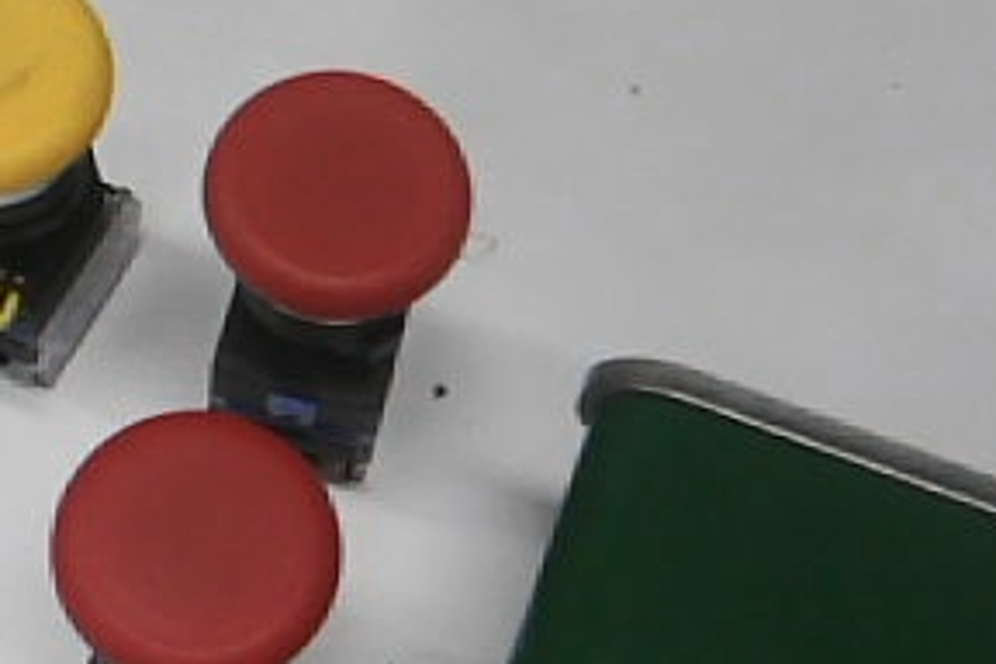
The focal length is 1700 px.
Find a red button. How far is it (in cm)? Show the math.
Position in the image: (337, 191)
Endpoints: (205, 197), (468, 197)
Size in the image = 468 - 205 = 263 px
Actual size ~ 3.7 cm
Distance = focal length * actual size / size in the image = 1700 * 3.7 / 263 = 23.9 cm
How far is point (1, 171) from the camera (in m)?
0.240
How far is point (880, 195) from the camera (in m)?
0.329
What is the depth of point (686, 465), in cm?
23.6
